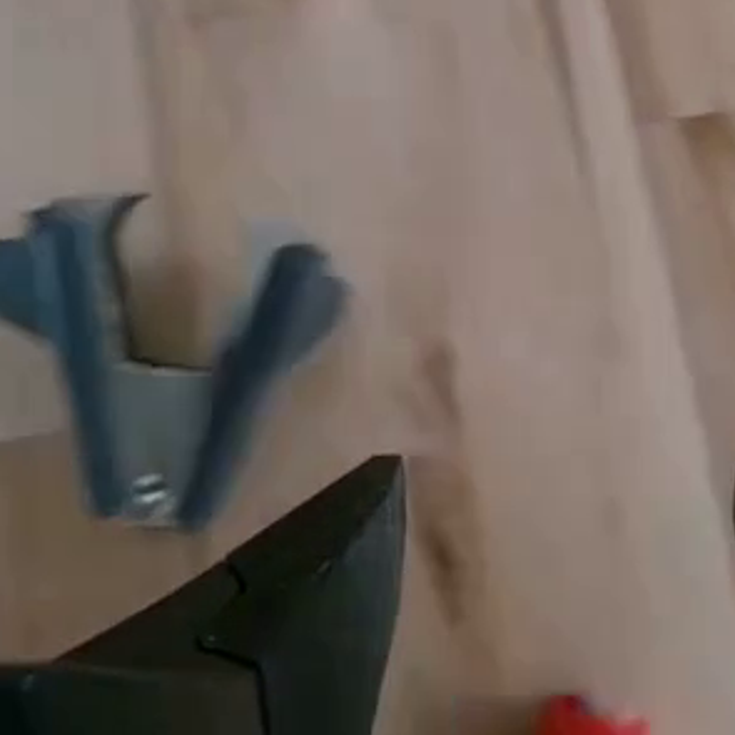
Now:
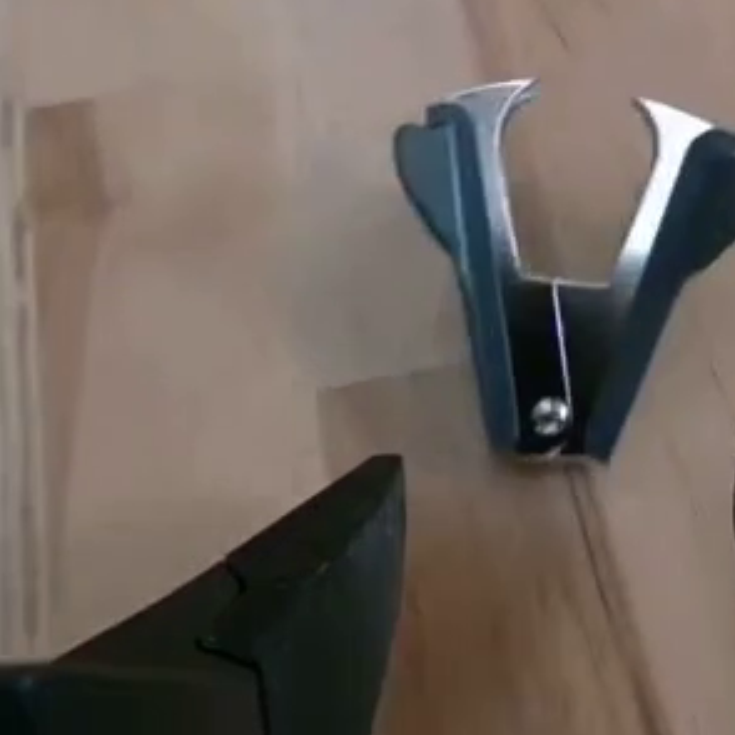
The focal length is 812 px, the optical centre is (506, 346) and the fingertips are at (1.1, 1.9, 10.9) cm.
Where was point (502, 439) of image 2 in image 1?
[105, 506]
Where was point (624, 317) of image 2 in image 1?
[216, 404]
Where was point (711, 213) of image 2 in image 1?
[295, 320]
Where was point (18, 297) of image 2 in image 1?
out of view
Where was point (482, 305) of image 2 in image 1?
[81, 390]
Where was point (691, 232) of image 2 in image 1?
[278, 335]
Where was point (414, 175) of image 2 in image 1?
out of view
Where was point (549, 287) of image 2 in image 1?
[147, 375]
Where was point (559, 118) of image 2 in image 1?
[220, 193]
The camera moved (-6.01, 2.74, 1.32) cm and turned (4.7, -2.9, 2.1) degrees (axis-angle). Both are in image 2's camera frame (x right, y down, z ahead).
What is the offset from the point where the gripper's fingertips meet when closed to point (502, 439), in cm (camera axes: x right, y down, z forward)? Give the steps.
Match in image 1: (105, 506)
Lens distortion: small
With the camera's turn undone = (105, 506) rotated by (-4.7, 2.9, -2.1) degrees = (155, 586)
Disparity in x = 155 - 502 = -347 px
Pixels from centre = 155 - 506 = -351 px
Depth = (focal length × move right - pixels from centre × move ahead) / disparity = (812 × (-6.01) - (-351) × 1.32) / (-347) = (-4880.12 - (-463.32)) / (-347) = -4416.8 / (-347) = 12.7 cm
Right of the camera = (x - centre x) × depth / focal length = (502 - 506) × 12.7 / 812 = -0.1 cm
Down from the camera = (y - centre y) × depth / focal length = (439 - 346) × 12.7 / 812 = 1.5 cm
Offset = (right, down, depth) - fingertips = (-0.1, 1.5, 12.7) - (1.1, 1.9, 10.9) = (-1.2, -0.4, 1.8) cm
Between the fingers? no
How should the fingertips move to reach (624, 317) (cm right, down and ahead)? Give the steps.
Match in image 1: (216, 404)
Lens distortion: small
With the camera's turn undone = (216, 404) rotated by (-4.7, 2.9, -2.1) degrees = (263, 480)
Disparity in x = 263 - 624 = -361 px
Pixels from centre = 263 - 506 = -243 px
Depth = (focal length × move right - pixels from centre × move ahead) / disparity = (812 × (-6.01) - (-243) × 1.32) / (-361) = (-4880.12 - (-320.76)) / (-361) = -4559.36 / (-361) = 12.6 cm
Right of the camera = (x - centre x) × depth / focal length = (624 - 506) × 12.6 / 812 = 1.8 cm
Down from the camera = (y - centre y) × depth / focal length = (317 - 346) × 12.6 / 812 = -0.4 cm
Offset = (right, down, depth) - fingertips = (1.8, -0.4, 12.6) - (1.1, 1.9, 10.9) = (0.7, -2.3, 1.7) cm
Between the fingers? no
